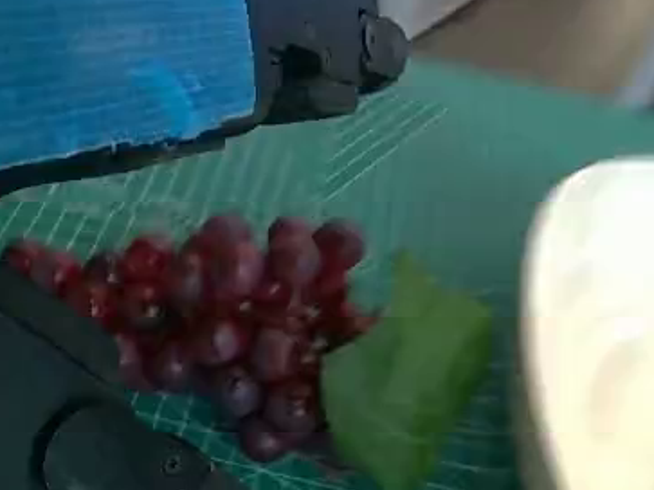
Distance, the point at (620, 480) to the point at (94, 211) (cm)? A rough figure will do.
Best guess: 24cm.

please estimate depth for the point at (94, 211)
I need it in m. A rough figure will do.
0.31m from the camera.

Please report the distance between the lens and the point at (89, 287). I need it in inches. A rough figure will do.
9in from the camera.

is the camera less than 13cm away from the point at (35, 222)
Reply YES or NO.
NO

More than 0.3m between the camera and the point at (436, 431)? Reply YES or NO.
NO

